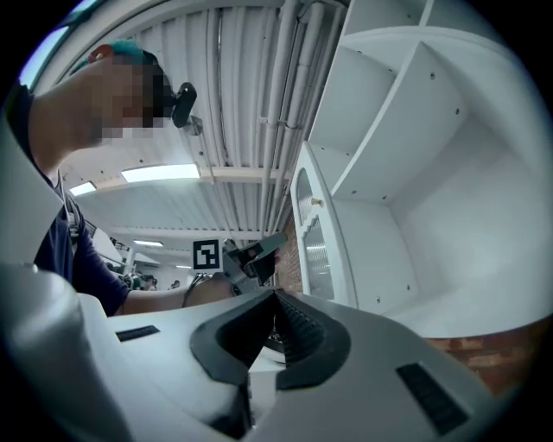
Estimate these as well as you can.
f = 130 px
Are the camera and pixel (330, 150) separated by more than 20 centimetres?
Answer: Yes
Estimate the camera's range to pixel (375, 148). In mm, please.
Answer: 205 millimetres
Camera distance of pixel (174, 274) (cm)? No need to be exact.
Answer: 384 centimetres
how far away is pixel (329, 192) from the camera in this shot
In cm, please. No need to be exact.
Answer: 35 centimetres
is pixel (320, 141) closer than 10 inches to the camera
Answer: No
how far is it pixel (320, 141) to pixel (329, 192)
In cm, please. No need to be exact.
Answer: 29 centimetres
